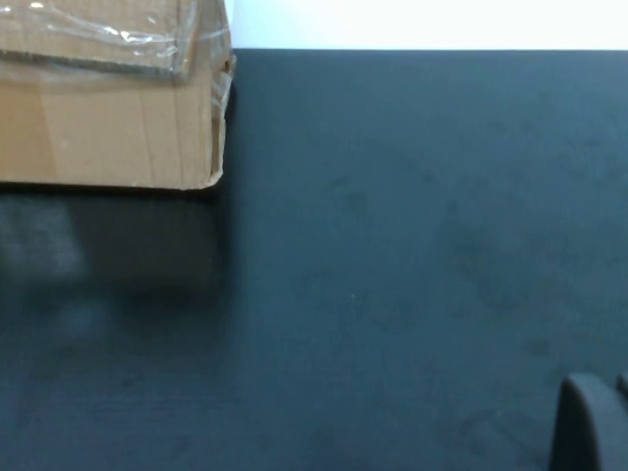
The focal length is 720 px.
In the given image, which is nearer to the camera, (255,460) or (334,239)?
(255,460)

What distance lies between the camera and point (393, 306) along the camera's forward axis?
40.5 centimetres

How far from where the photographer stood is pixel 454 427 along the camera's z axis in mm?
346

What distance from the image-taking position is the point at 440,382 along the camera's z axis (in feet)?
1.202

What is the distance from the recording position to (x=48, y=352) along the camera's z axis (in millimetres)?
368

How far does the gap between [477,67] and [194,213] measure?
0.958 ft

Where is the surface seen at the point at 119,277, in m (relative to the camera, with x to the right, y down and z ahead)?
(-0.109, 0.024, 0.410)

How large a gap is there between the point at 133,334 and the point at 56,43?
16.1cm

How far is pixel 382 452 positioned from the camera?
1.098 ft

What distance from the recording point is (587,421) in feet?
0.326

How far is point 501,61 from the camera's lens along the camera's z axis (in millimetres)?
619

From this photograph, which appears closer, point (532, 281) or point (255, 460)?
point (255, 460)

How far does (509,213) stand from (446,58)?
199mm

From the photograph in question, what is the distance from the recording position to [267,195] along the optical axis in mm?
469

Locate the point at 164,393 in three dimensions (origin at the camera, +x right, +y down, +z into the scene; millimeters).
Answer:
(-72, 77, 354)

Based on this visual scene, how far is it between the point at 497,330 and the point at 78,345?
221mm

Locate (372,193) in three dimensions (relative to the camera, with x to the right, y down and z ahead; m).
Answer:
(0.038, -0.028, 0.478)

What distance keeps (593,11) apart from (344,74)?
0.232m

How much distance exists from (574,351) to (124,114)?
0.940 ft

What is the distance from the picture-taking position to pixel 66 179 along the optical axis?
0.465 metres
